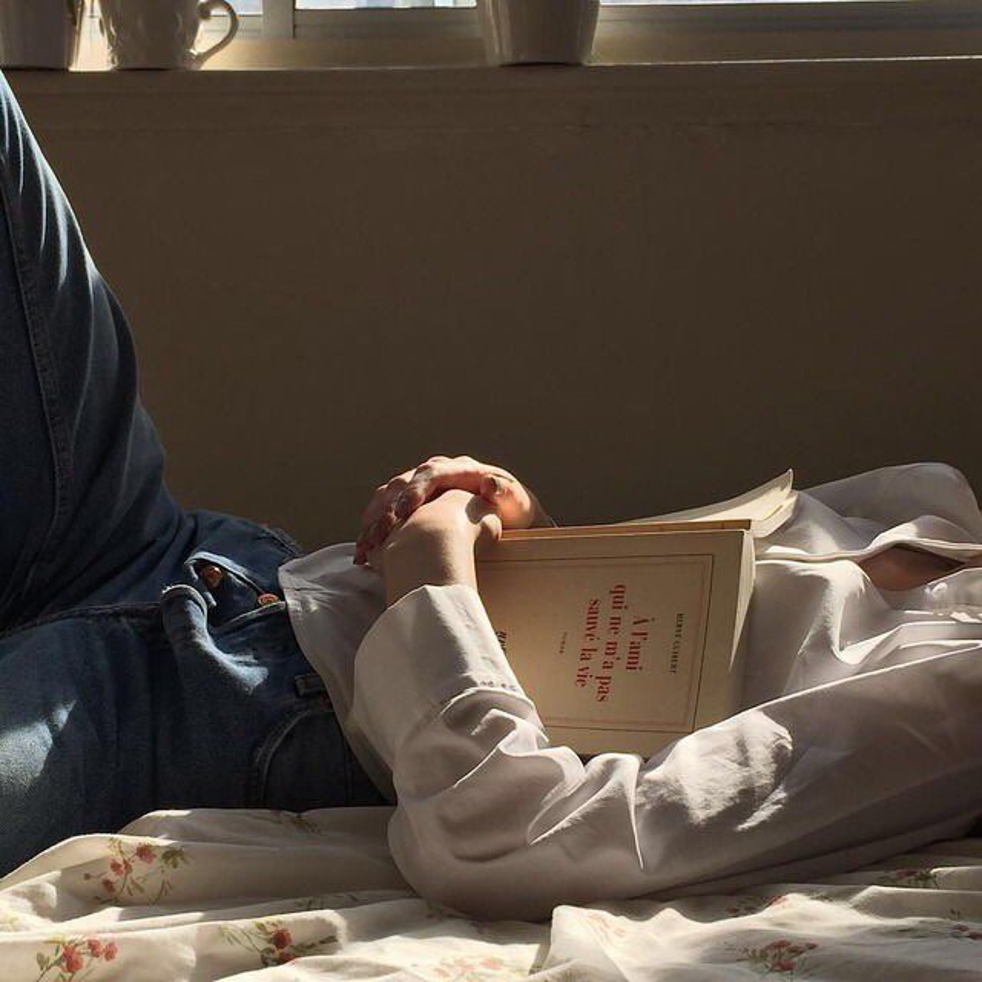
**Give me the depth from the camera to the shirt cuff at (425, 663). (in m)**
The depth is 1.46 m.

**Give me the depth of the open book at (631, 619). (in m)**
The depth is 1.55 m.

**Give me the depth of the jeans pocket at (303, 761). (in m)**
The depth is 1.56 m.

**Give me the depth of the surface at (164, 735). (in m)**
The depth is 1.55 m.

